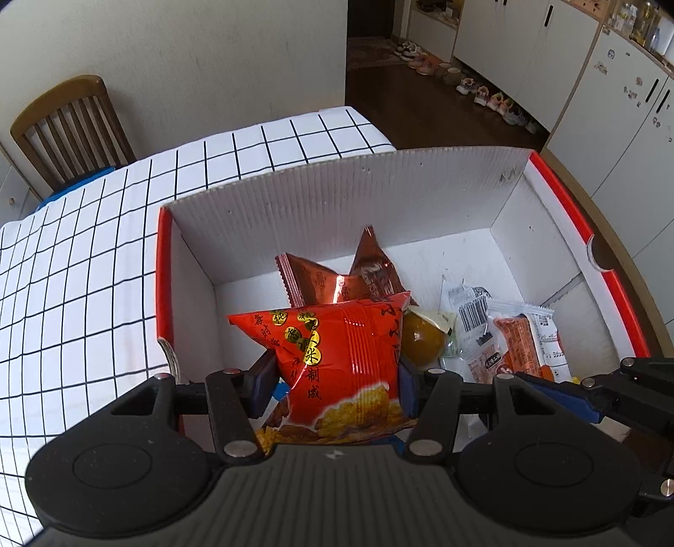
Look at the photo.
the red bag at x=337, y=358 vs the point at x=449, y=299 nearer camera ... The red bag at x=337, y=358.
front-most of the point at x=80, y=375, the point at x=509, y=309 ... The point at x=509, y=309.
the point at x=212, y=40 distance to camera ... 70.2 cm.
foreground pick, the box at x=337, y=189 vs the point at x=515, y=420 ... The point at x=515, y=420.
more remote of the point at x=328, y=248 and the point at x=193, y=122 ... The point at x=193, y=122.
